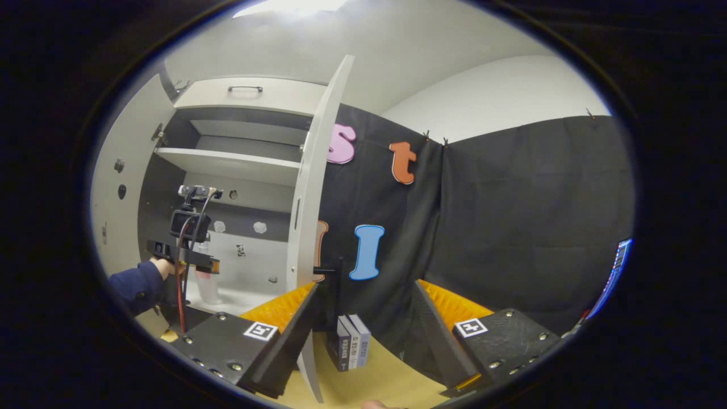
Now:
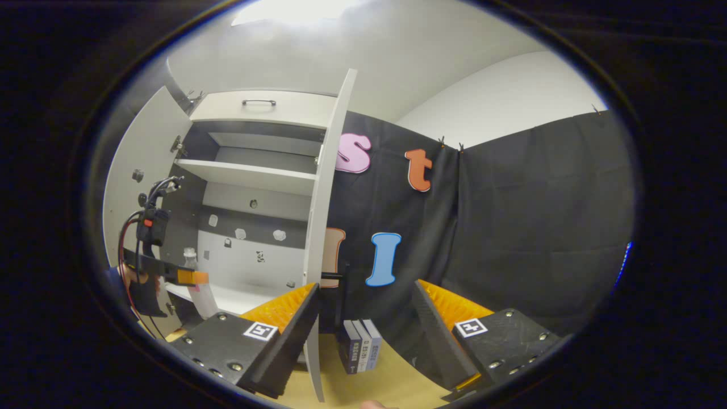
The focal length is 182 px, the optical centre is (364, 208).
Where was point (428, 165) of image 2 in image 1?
[412, 157]
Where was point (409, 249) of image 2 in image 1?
[392, 242]
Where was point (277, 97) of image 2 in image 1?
[264, 84]
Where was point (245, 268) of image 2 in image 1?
[224, 263]
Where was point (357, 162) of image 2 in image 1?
[341, 153]
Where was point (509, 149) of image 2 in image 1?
[495, 145]
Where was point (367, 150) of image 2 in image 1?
[351, 141]
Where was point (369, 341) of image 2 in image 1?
[358, 337]
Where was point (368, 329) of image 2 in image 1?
[356, 324]
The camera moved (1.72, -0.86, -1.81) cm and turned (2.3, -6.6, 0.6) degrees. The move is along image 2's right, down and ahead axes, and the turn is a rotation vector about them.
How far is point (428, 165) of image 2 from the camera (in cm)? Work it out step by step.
Match in image 1: (412, 157)
Lens distortion: too large to triangulate
Depth by eye ≈ 100.9 cm
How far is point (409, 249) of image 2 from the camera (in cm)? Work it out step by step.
Match in image 1: (392, 242)
Lens distortion: too large to triangulate
Depth by eye ≈ 94.7 cm
